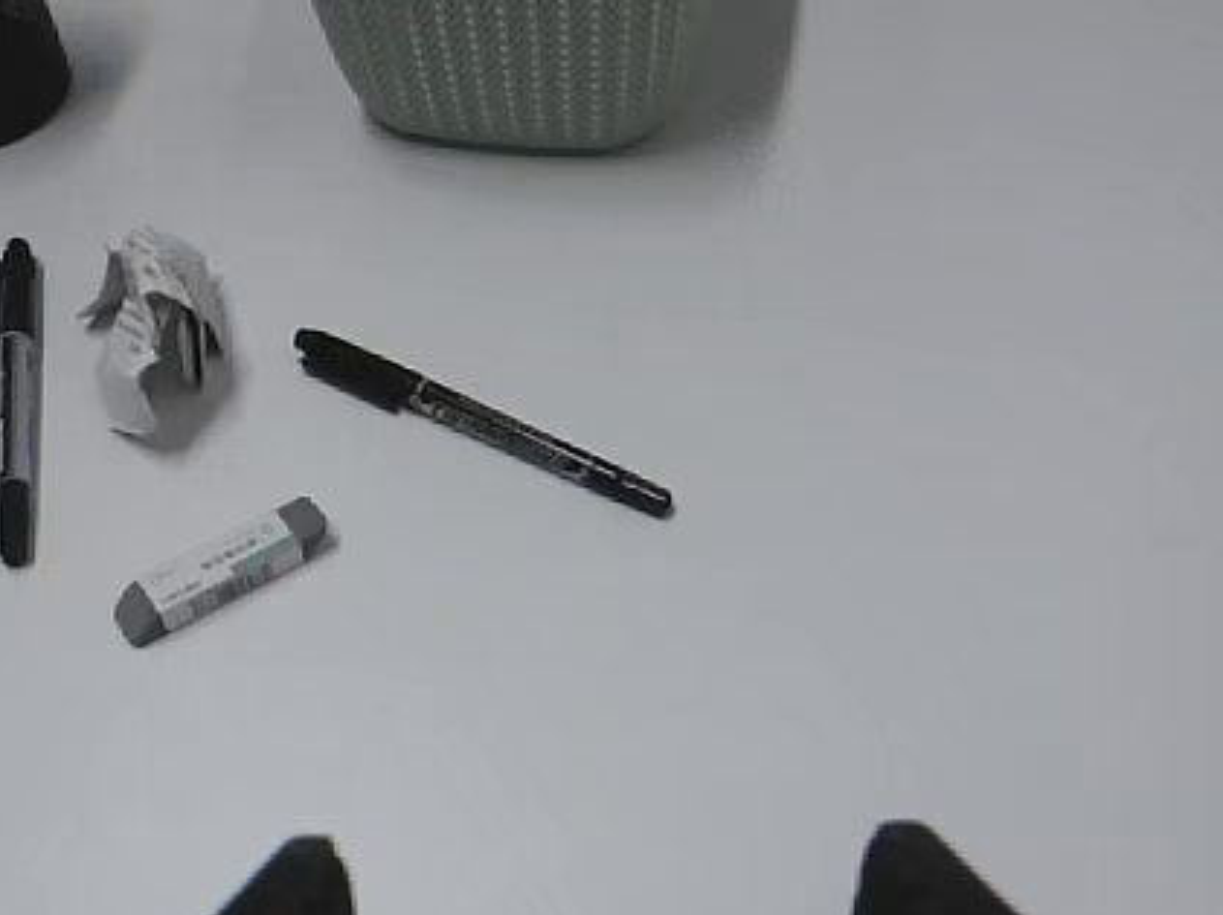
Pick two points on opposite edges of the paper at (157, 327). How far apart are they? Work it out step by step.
Real size ≈ 4.0 cm
Edge pixels: (105, 342), (223, 310)
Size in pixels = √((223 - 105)² + (342 - 310)²) = 122 px
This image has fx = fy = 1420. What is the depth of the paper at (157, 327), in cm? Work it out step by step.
Depth = focal length · real size / size in pixels = 1420 · 4.0 / 122 = 46.6 cm
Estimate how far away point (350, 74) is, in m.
0.511
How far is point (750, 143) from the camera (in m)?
0.528
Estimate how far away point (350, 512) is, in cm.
43.1
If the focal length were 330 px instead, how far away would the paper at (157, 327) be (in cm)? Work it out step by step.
Depth = focal length · real size / size in pixels = 330 · 4.0 / 122 = 10.8 cm
